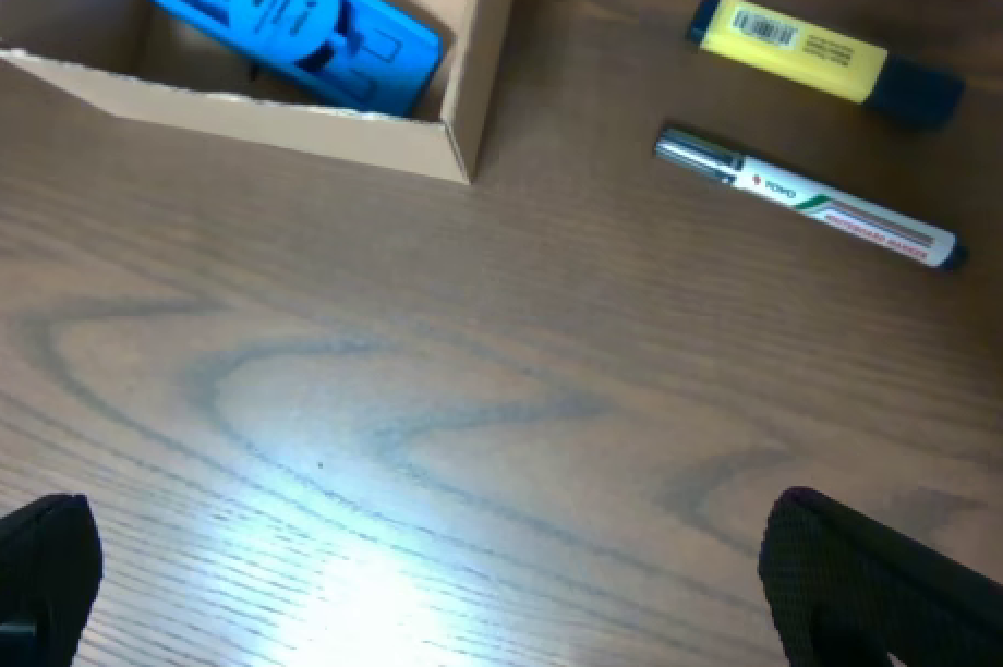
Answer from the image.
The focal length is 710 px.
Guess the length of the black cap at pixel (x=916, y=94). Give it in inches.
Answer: About 1.3 inches.
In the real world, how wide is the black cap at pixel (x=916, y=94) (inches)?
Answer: About 0.9 inches.
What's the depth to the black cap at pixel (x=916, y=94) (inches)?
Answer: About 11.8 inches.
